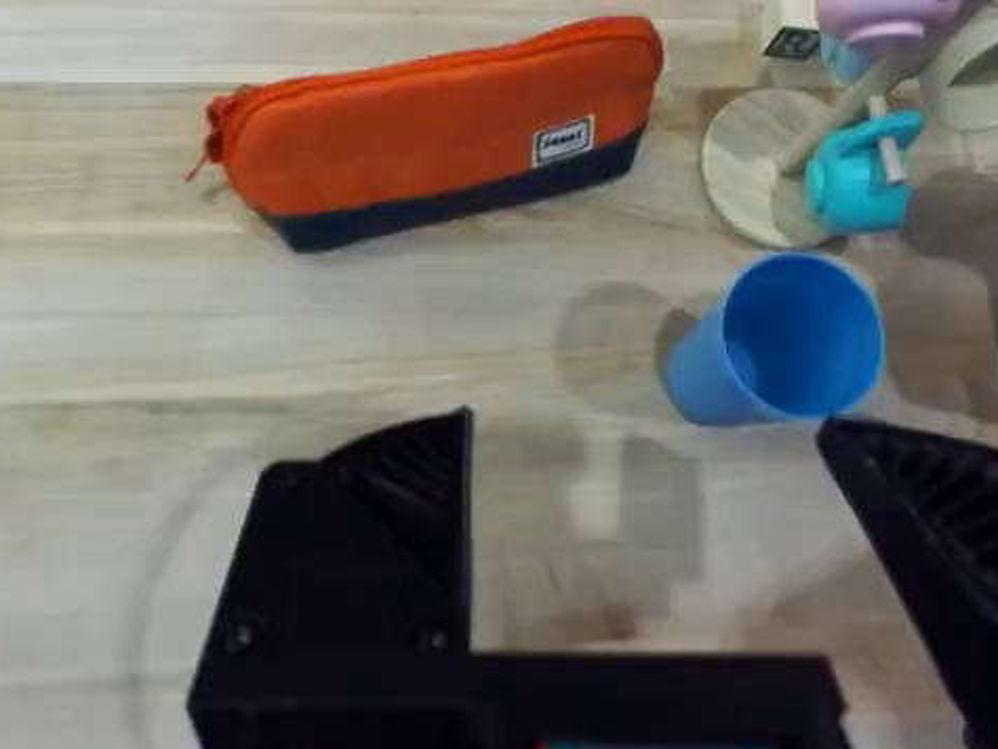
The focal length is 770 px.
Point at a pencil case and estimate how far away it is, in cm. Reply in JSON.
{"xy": [443, 127], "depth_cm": 36.9}
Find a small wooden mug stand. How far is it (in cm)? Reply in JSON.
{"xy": [767, 169], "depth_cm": 45.8}
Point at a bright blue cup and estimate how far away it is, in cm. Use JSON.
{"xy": [775, 341], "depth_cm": 40.8}
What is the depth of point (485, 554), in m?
0.408
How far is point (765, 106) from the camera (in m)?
0.466
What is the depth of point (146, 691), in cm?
38.0
